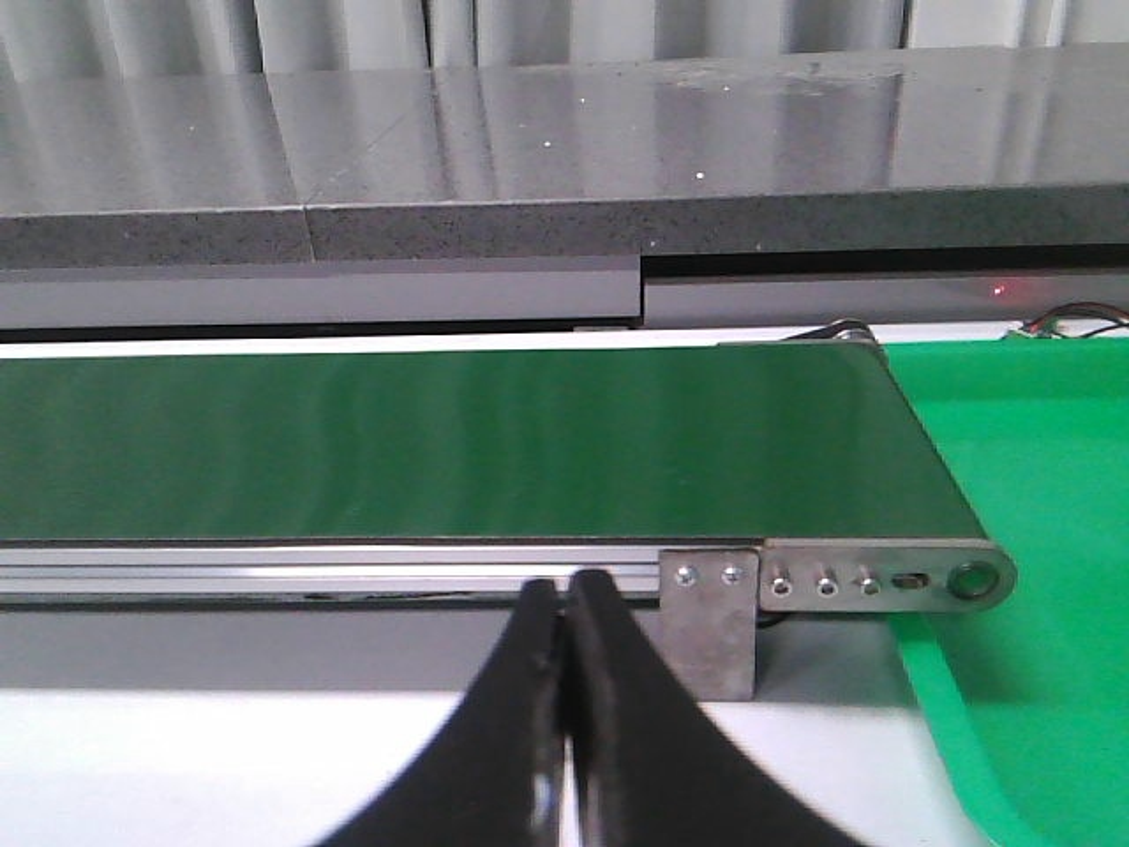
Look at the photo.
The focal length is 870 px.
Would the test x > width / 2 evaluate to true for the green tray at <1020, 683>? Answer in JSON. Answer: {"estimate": "yes"}
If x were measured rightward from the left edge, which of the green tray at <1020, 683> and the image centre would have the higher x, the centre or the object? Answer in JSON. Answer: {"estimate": "the object"}
